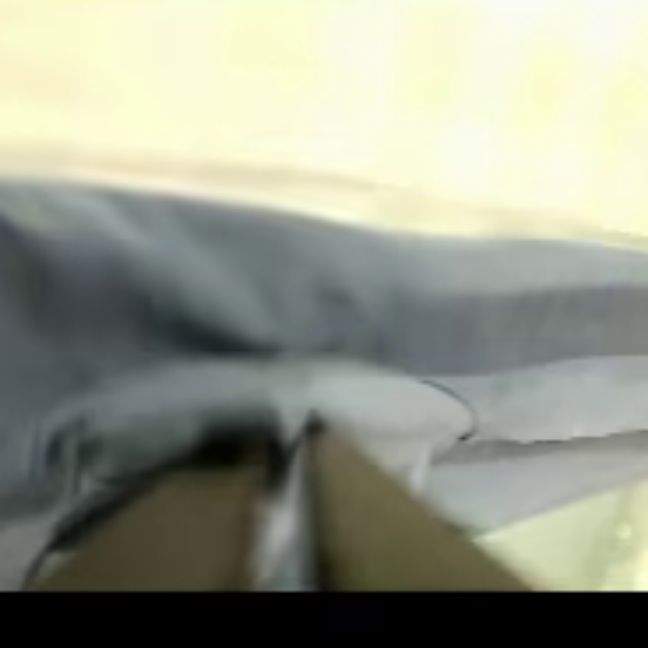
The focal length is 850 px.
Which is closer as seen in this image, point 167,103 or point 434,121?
point 167,103

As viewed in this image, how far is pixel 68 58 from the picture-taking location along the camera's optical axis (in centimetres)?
20.1

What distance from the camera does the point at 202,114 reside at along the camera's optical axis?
0.769 feet

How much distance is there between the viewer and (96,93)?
20.9cm

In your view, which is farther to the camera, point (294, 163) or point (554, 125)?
point (554, 125)

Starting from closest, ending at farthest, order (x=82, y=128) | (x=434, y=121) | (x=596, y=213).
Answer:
(x=82, y=128) < (x=434, y=121) < (x=596, y=213)

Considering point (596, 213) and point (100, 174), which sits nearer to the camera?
point (100, 174)

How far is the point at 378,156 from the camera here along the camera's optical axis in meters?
0.294

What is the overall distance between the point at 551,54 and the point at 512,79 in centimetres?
2.8

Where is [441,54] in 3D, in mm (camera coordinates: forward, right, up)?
(301, 42, 96)

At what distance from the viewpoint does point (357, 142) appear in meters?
0.284

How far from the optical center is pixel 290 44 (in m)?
0.249

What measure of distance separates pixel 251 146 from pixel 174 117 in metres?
0.030

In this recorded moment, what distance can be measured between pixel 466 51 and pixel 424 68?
0.025 metres

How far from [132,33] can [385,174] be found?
11.5cm

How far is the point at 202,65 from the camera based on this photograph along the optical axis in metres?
0.229

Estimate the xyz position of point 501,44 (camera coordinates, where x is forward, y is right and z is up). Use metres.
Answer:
(0.324, 0.068, 0.107)

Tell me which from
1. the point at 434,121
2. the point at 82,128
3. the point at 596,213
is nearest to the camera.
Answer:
the point at 82,128

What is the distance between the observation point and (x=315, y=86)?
261 mm

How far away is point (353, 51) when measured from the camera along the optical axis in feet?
0.881

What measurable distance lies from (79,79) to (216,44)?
1.70 inches

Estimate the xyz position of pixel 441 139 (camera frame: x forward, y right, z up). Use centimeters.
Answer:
(31.7, 4.4, 6.9)

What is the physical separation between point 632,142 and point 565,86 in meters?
0.080
